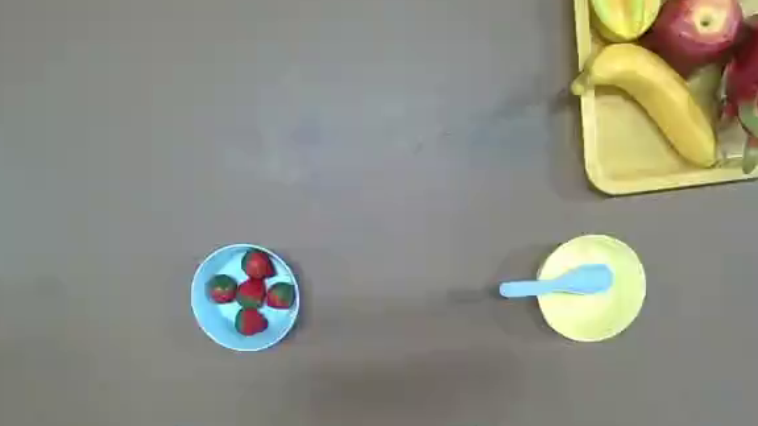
Question: What's the actual width across the light-blue bowl located at x=201, y=304 in centimetres?
Answer: 12.2

Question: In the actual world, the pale blue spoon located at x=554, y=284 is how far from the small yellow bowl located at x=607, y=315 in centimetres?
Answer: 8.0

Question: What's the camera depth reading for the light-blue bowl located at x=201, y=304 in centimetres?
Answer: 57.0

Question: In three-dimensional space, how far apart are the yellow rectangular tray located at x=596, y=143 and the light-blue bowl located at x=201, y=304 in centimetres?
Answer: 47.0

